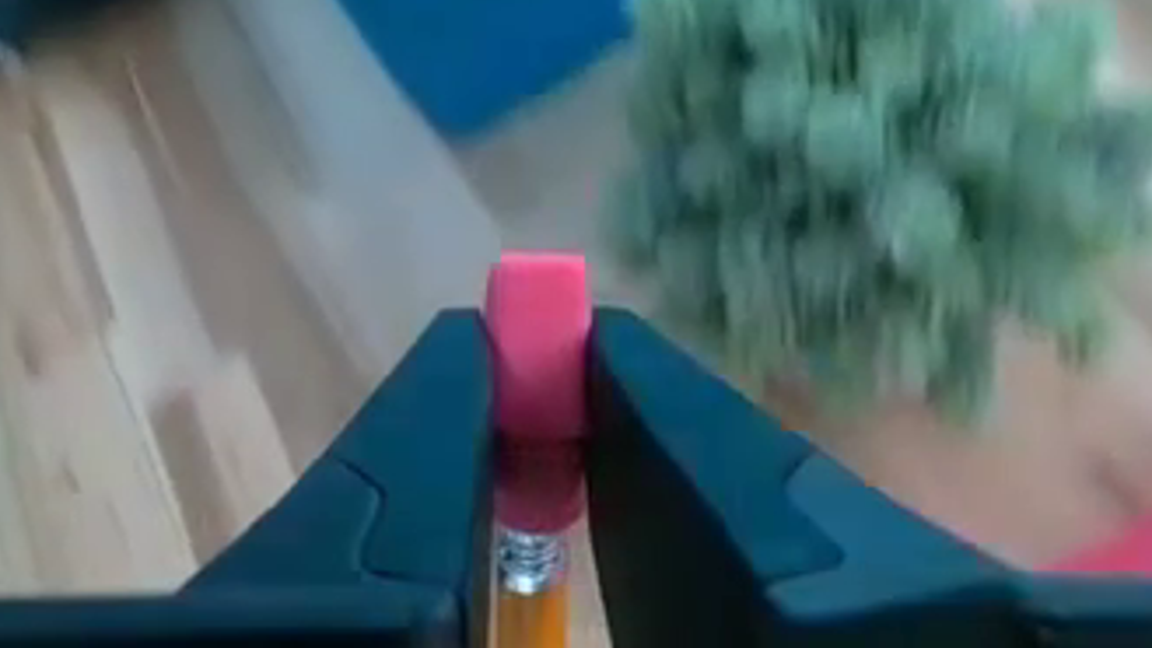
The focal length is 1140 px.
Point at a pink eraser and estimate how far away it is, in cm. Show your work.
Pixel: (537, 285)
Opposite edges: (537, 253), (537, 530)
Apparent size = 530 - 253 = 277 px
Actual size ~ 2.5 cm
Distance from the camera = focal length * actual size / apparent size = 1140 * 2.5 / 277 = 10.3 cm
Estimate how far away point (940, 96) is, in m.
0.274
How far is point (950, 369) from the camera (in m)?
0.284
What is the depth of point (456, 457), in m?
0.076
